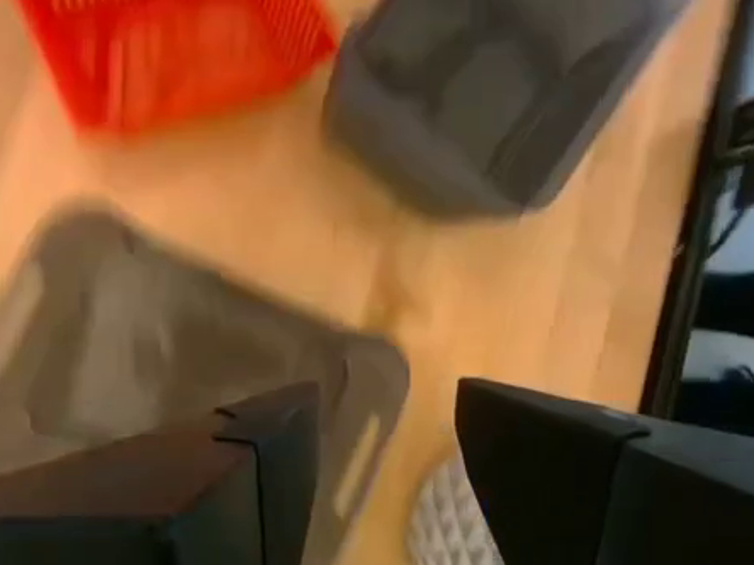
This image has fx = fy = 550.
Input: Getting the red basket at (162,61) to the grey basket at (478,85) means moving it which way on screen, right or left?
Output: right
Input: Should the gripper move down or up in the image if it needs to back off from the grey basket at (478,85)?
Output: down
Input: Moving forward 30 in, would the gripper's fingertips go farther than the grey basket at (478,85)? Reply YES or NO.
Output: YES
